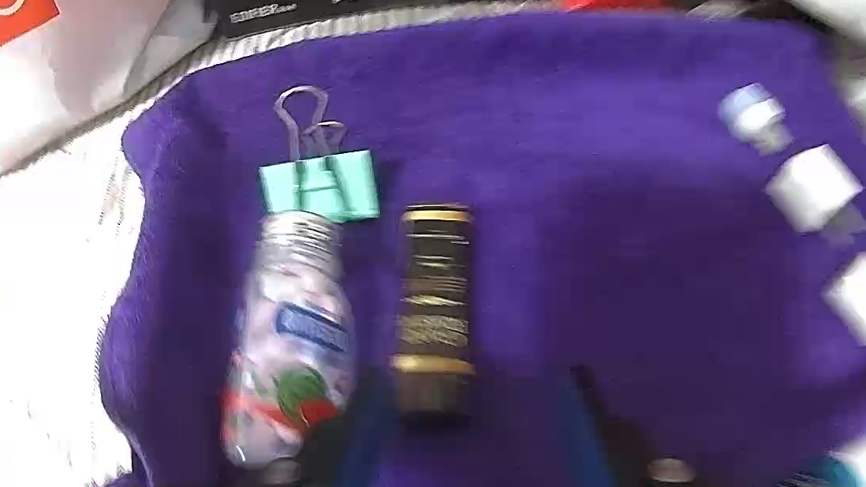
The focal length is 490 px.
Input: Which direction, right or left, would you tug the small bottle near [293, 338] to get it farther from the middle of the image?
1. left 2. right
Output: 1
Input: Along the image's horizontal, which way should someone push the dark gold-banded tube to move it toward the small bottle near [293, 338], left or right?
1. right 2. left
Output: 2
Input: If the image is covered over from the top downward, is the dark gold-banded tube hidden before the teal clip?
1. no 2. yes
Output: 1
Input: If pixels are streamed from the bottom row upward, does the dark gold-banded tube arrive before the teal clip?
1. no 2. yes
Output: 2
